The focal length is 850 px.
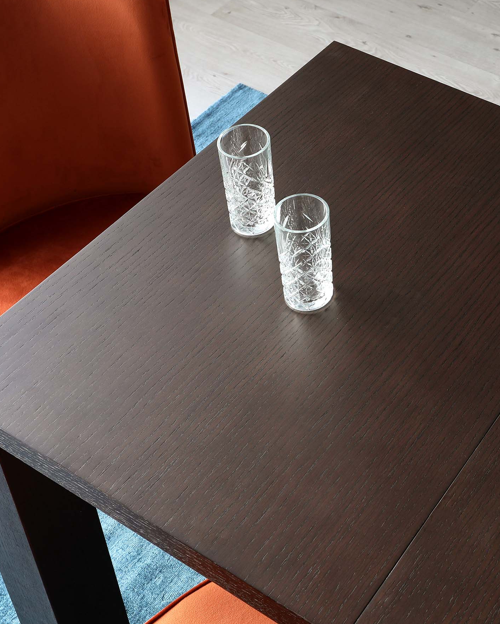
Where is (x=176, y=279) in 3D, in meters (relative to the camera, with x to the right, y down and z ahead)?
(-0.09, -0.04, 1.10)

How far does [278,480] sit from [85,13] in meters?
0.97

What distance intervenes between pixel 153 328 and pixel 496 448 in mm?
422

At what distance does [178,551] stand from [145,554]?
0.83 meters

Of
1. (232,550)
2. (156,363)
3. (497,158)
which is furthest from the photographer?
(497,158)

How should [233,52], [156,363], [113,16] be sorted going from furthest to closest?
[233,52] > [113,16] > [156,363]

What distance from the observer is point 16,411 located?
3.18 feet

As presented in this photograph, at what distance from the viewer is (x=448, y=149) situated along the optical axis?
4.08ft

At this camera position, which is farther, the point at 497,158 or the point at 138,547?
the point at 138,547

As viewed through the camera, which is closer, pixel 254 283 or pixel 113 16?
pixel 254 283

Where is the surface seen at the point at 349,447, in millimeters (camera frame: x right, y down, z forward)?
(105, 144, 903)

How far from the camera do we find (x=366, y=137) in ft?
4.15

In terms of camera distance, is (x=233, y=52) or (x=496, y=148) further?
(x=233, y=52)

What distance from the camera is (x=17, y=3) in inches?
57.8

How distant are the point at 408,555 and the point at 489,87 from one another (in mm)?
2184

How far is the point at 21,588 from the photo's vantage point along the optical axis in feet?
4.04

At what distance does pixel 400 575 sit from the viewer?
2.63 feet

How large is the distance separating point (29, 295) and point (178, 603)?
1.44 feet

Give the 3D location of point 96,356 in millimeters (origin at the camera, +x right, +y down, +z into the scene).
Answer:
(-184, 53, 1019)

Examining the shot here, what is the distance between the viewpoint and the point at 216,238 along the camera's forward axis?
1147mm

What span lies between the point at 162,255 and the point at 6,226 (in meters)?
0.63

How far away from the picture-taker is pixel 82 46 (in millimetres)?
1518

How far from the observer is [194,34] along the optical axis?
118 inches
